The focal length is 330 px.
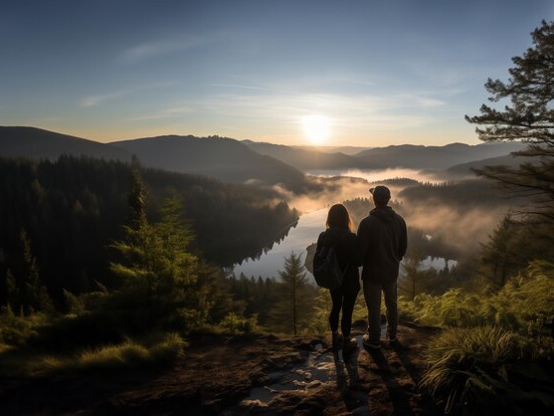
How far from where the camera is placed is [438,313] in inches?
301

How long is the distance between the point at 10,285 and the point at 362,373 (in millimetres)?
45554

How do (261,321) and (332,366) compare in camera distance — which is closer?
(332,366)

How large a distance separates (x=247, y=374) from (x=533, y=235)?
665 inches

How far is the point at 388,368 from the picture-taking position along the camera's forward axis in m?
5.18

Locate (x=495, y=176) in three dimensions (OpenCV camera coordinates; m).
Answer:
(9.96, -1.43, 15.01)

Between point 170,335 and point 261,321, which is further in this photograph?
point 261,321

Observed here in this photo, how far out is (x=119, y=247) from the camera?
12.0 metres

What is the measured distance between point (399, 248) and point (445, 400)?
2.46 m

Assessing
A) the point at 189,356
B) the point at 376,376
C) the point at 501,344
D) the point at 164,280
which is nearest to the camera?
the point at 501,344

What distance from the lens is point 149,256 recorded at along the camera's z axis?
11815 millimetres

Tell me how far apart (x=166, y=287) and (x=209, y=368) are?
602cm

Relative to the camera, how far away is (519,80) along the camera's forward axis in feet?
42.6

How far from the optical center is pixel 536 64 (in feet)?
40.9

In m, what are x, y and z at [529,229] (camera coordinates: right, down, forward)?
(12.33, 1.04, 16.05)

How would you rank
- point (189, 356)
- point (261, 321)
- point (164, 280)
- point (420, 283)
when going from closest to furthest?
point (189, 356)
point (164, 280)
point (420, 283)
point (261, 321)

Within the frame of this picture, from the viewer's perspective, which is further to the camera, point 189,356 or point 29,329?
point 29,329

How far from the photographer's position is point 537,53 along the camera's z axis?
12582 mm

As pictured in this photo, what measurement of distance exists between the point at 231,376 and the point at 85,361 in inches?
104

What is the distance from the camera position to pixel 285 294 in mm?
26085

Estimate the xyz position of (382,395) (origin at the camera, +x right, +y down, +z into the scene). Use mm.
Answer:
(1414, 2513, 4454)

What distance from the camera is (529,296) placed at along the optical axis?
567 cm

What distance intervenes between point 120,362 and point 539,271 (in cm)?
825
